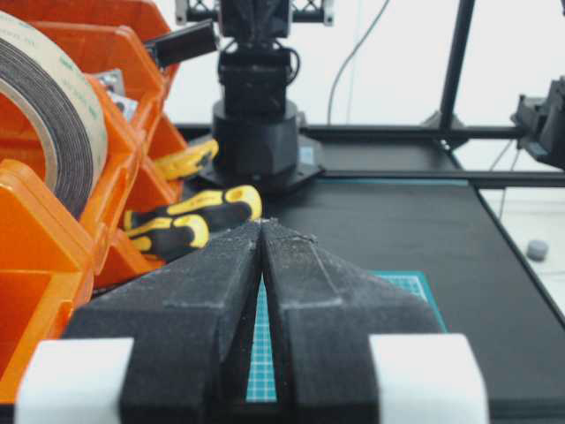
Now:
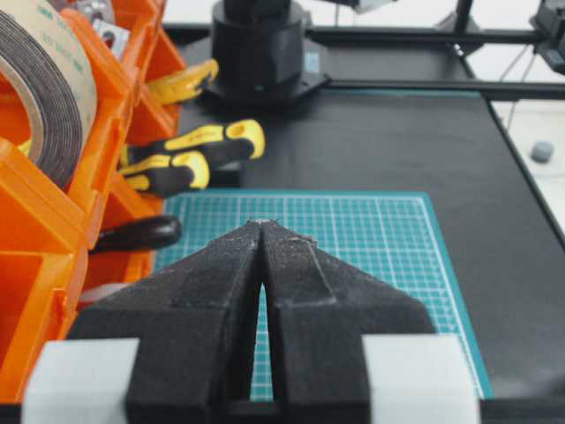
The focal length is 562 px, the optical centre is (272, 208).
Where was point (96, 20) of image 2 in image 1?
[108, 91]
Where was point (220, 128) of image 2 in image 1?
[219, 193]
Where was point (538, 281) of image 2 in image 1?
[538, 355]
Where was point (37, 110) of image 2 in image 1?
[53, 149]
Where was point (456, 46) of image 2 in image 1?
[443, 141]
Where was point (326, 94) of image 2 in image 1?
[320, 183]
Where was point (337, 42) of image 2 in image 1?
[330, 138]
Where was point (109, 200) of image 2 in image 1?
[112, 254]
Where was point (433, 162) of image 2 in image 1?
[427, 244]
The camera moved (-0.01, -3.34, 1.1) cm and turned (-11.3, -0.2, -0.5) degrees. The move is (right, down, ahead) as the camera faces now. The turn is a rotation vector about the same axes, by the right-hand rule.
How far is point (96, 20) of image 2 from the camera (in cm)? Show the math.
Same point in image 1: (108, 91)
Lens distortion: small
Without the rotation = (108, 91) rotated by (11.3, 0.2, 0.5) degrees = (101, -33)
Shift in y = -33 - 20 = -53 px
Pixels from centre = -33 - 208 = -241 px
Depth = (focal length * move down - pixels from centre * move ahead) / shift = (562 * (-3.34) - (-241) * 1.1) / (-53) = (-1877.08 - (-265.1)) / (-53) = -1611.98 / (-53) = 30.4 cm
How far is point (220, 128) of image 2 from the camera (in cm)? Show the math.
Same point in image 1: (219, 193)
Lens distortion: small
Without the rotation = (219, 193) rotated by (11.3, 0.2, 0.5) degrees = (220, 80)
Shift in y = 80 - 128 = -48 px
Pixels from centre = 80 - 208 = -128 px
Depth = (focal length * move down - pixels from centre * move ahead) / shift = (562 * (-3.34) - (-128) * 1.1) / (-48) = (-1877.08 - (-140.8)) / (-48) = -1736.28 / (-48) = 36.2 cm
